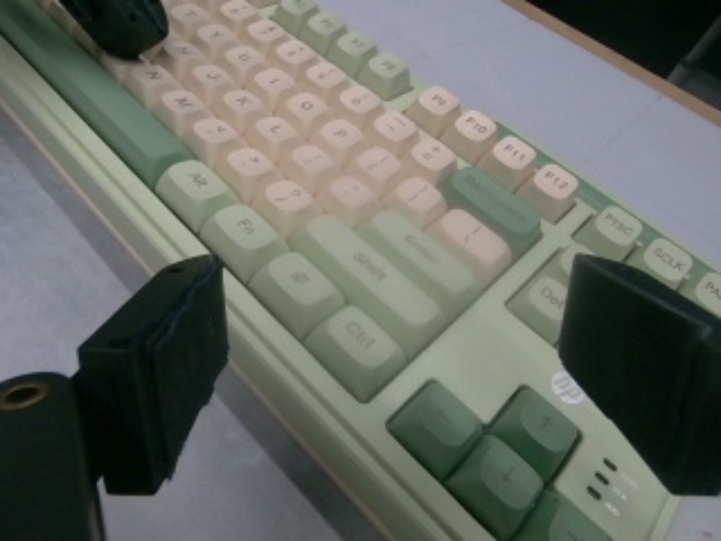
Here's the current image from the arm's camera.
The Ctrl key near (357, 350) lies at roughly 5.0in from the camera.
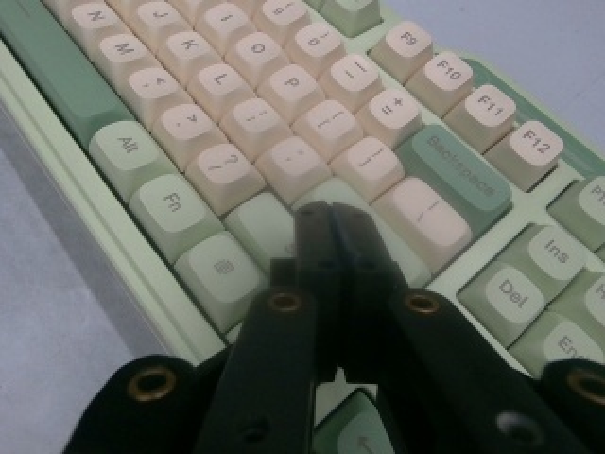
The spot at pixel (34, 241) lies at roughly 5.0in from the camera.
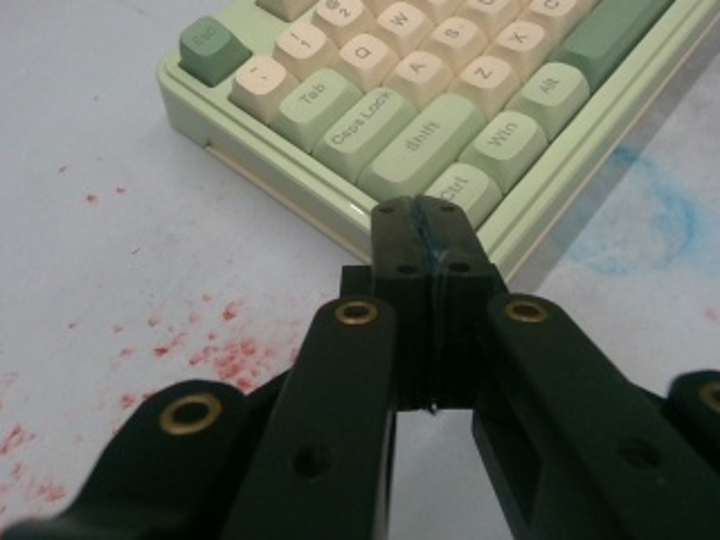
The spot at pixel (57, 140) lies at roughly 8.5in from the camera.
